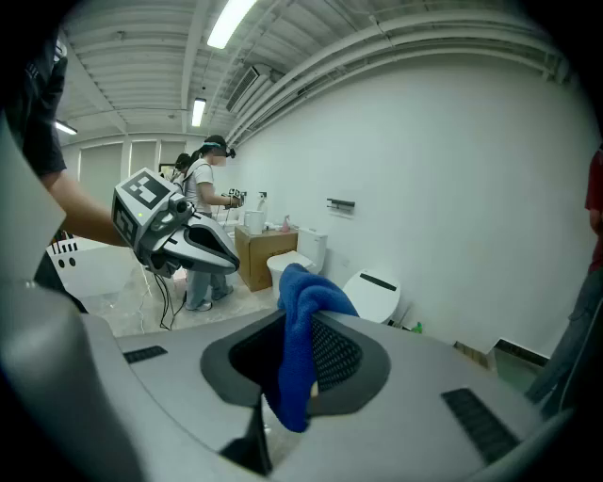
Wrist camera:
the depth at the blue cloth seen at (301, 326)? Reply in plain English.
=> It's 90mm away.
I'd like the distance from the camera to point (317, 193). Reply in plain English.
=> About 1750mm.
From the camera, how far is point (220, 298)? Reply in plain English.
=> I'd estimate 1360mm.
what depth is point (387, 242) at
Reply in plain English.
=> That's 1178mm.
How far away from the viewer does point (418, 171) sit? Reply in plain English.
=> I'd estimate 890mm.
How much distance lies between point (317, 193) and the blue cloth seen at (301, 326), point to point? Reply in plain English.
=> About 1800mm, straight-line.
